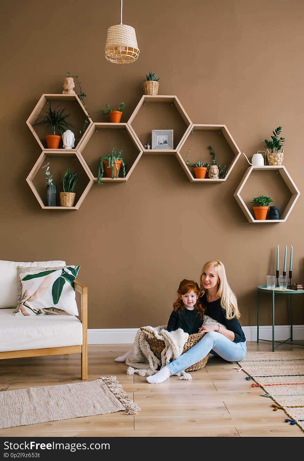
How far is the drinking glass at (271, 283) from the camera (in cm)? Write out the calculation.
Opposite edges: (271, 275), (271, 289)
Physical span ≈ 12.8 cm
Apparent span = 289 − 275 = 14 px
Focal length ≈ 410 px
Depth = focal length × physical span / apparent span = 410 × 12.8 / 14 = 374.9 cm
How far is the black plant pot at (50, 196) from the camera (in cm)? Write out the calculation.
Opposite edges: (51, 183), (51, 206)
Physical span ≈ 20.6 cm
Apparent span = 206 − 183 = 23 px
Depth = focal length × physical span / apparent span = 410 × 20.6 / 23 = 367.2 cm
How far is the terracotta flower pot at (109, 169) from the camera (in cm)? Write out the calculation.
Opposite edges: (115, 160), (115, 178)
Physical span ≈ 16.6 cm
Apparent span = 178 − 160 = 18 px
Depth = focal length × physical span / apparent span = 410 × 16.6 / 18 = 378.1 cm
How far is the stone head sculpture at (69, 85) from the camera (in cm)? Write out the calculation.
Opposite edges: (68, 76), (68, 94)
Physical span ≈ 16.1 cm
Apparent span = 94 − 76 = 18 px
Depth = focal length × physical span / apparent span = 410 × 16.1 / 18 = 366.7 cm
